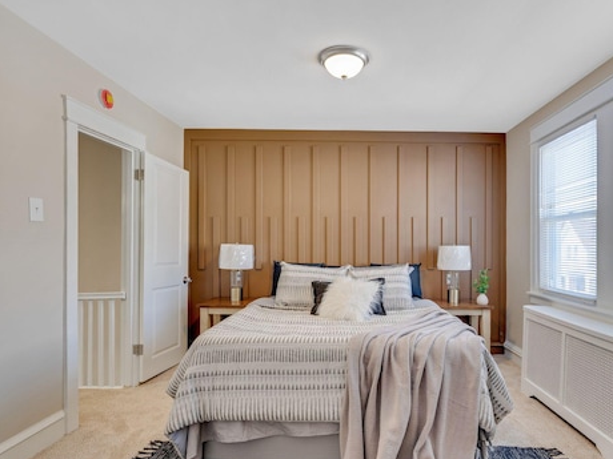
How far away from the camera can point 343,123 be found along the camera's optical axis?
3835 millimetres

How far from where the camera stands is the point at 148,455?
2.16m

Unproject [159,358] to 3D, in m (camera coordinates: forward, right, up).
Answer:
(3.50, -1.30, -1.17)

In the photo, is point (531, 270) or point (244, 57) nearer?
point (244, 57)

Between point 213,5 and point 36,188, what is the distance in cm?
143

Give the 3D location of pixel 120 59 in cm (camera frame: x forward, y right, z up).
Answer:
(273, -122, 113)

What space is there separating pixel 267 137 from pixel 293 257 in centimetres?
132

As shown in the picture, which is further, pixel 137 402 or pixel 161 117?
pixel 161 117

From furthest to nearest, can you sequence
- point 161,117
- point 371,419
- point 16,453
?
point 161,117 → point 16,453 → point 371,419

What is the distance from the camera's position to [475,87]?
9.35 feet

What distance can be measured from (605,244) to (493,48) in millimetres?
1496

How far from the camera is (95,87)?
2.88 m

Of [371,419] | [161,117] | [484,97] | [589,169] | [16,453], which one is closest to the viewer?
[371,419]

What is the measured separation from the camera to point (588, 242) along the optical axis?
255cm

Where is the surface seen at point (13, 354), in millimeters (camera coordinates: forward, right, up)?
(2178, -1546, -678)

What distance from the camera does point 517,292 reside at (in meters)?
3.58

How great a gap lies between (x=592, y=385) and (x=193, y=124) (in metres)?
4.07

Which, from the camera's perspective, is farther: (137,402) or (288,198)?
(288,198)

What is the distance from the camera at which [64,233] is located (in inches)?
99.4

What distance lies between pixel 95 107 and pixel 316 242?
7.30 feet

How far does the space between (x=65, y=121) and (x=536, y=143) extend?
3.68 m

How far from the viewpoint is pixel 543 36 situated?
2121mm

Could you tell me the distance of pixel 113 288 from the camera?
3358 mm
